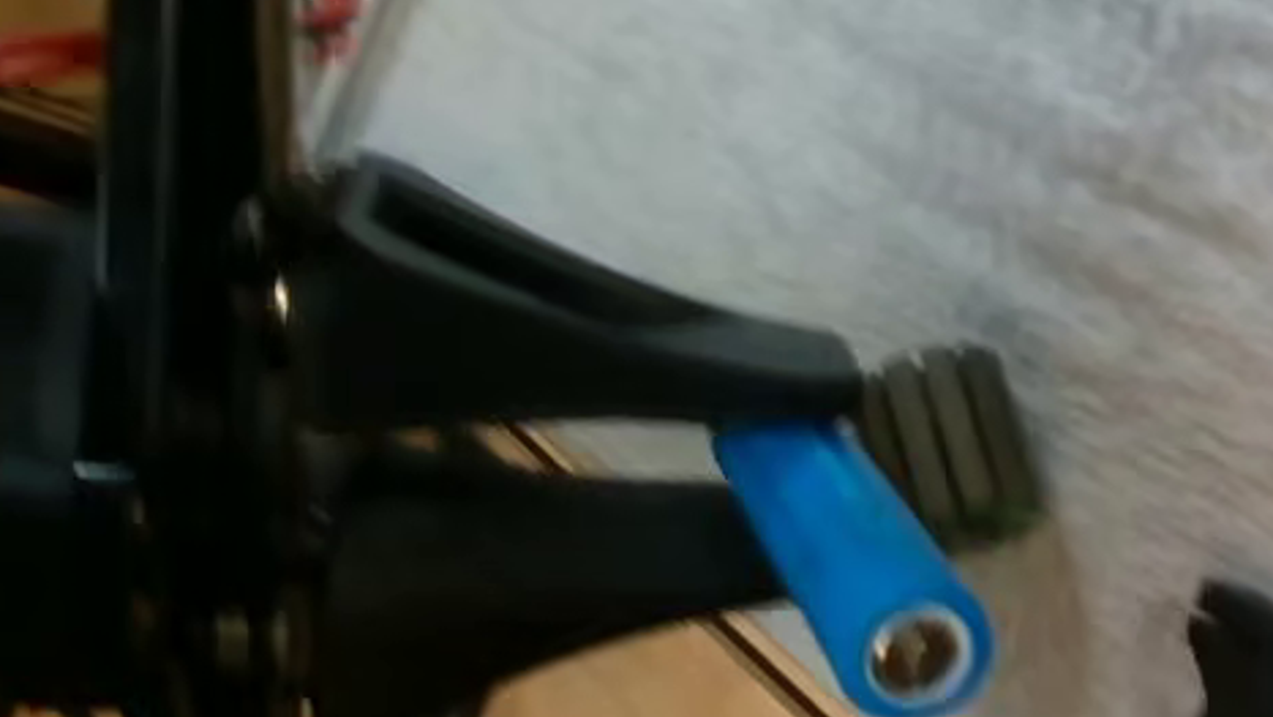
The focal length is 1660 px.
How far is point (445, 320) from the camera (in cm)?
19.9
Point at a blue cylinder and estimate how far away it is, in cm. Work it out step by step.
Location: (906, 636)
Opposite edges: (790, 596), (919, 524)
Apparent size = √((919 − 790)² + (596 − 524)²) = 148 px
Real size ≈ 1.7 cm
Distance = focal length × real size / apparent size = 1660 × 1.7 / 148 = 19.1 cm
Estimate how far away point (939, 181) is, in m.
0.45
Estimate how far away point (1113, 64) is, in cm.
41.8
